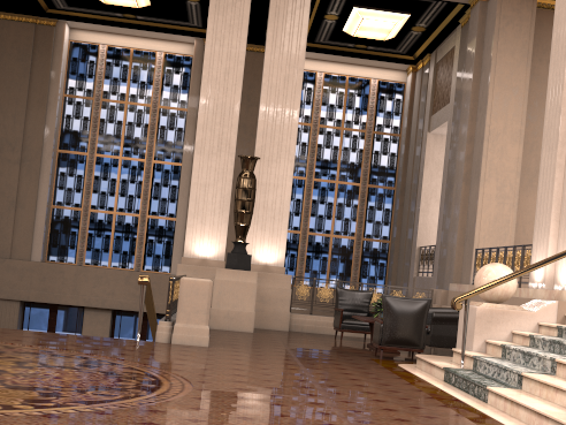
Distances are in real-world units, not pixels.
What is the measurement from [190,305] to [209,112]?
6155mm

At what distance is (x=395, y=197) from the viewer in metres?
25.2

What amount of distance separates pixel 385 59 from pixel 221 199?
8.54 meters

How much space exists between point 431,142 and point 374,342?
34.0 ft

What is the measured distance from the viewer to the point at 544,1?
18.2 m

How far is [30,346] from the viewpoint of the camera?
1032 centimetres

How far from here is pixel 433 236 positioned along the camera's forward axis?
2265 centimetres

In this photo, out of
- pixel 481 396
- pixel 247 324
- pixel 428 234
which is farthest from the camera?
pixel 428 234

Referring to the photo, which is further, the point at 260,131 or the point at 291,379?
the point at 260,131

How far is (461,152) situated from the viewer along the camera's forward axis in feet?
59.8

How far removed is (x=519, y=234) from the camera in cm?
1792

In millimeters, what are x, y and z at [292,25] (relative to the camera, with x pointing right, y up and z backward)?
(182, 3245, -17895)

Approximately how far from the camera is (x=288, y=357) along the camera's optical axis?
11.8 metres

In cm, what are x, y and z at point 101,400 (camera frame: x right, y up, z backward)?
(-122, -127, -690)

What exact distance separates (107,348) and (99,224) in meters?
14.3

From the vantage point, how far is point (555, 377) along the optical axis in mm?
8607

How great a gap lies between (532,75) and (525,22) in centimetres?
111

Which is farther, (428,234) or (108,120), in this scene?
(108,120)

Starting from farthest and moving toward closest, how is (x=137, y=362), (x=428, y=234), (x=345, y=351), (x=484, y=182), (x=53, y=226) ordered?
(x=53, y=226)
(x=428, y=234)
(x=484, y=182)
(x=345, y=351)
(x=137, y=362)

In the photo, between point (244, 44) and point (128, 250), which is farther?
point (128, 250)

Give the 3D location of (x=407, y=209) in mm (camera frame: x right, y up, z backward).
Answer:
(2965, 82, -23958)

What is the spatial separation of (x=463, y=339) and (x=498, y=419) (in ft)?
9.99

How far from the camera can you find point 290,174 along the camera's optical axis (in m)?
17.8
